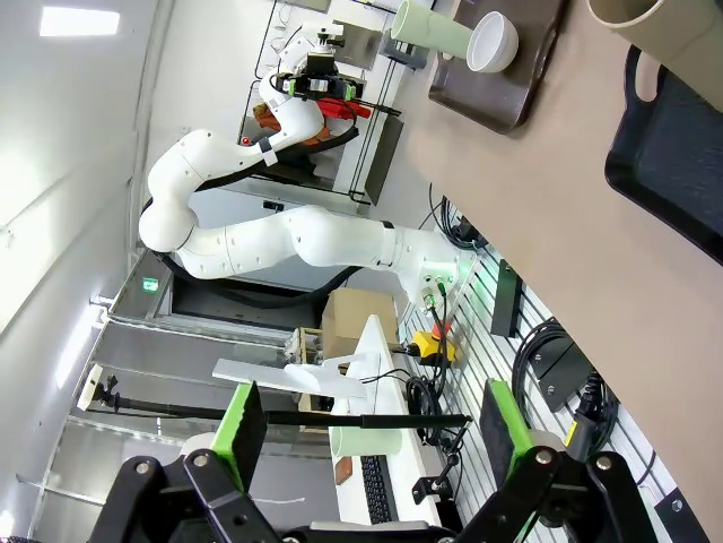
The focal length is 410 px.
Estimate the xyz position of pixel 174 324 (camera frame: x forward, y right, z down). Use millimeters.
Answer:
(3774, -1915, 436)

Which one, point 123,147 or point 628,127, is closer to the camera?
point 628,127

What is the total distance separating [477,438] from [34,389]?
9.870 feet

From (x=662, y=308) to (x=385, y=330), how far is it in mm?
2786

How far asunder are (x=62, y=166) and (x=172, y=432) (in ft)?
7.00

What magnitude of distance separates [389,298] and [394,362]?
222.0cm

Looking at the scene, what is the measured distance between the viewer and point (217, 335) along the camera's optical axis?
3714mm

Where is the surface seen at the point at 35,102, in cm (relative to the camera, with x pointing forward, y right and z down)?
(168.4, -195.9, -105.1)

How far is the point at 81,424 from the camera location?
8.301 feet

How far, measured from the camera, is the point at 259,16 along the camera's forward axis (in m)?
3.29

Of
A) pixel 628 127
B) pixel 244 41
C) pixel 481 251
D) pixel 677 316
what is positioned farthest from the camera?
pixel 244 41

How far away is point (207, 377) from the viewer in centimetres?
331.3

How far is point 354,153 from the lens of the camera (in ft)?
14.43

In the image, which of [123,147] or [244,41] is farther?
[244,41]

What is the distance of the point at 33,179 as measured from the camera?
6.180ft

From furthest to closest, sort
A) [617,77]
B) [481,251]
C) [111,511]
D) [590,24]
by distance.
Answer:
[481,251]
[590,24]
[617,77]
[111,511]

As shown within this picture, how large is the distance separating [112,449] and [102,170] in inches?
86.99

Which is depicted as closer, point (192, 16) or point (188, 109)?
point (192, 16)

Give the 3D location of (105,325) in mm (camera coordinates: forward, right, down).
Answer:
(3191, -2369, 407)

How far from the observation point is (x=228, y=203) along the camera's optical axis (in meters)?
4.16

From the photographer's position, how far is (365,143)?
434.5cm

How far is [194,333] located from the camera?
3599 millimetres

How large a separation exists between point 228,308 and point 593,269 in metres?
5.31
